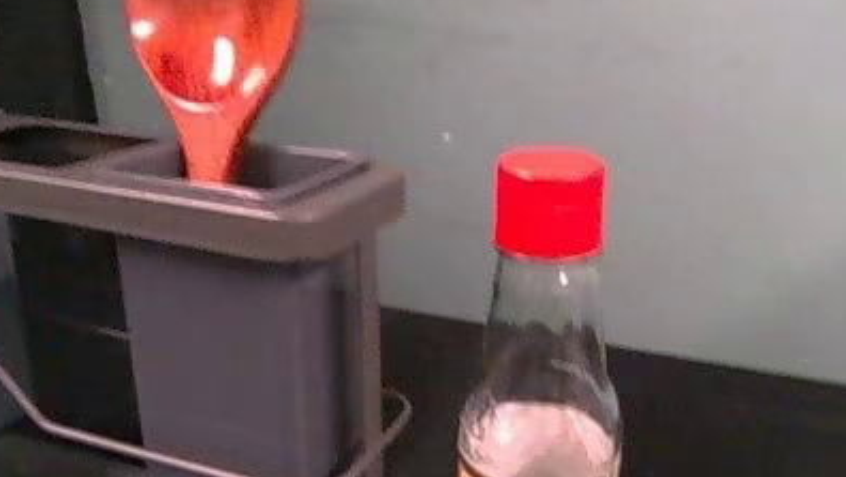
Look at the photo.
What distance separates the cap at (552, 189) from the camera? Close to 20.2 centimeters.
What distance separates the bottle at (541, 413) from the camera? Close to 22.4 centimeters.
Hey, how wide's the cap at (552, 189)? 2.7 centimeters or so.
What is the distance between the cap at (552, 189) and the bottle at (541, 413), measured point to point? About 6.3 centimeters apart.
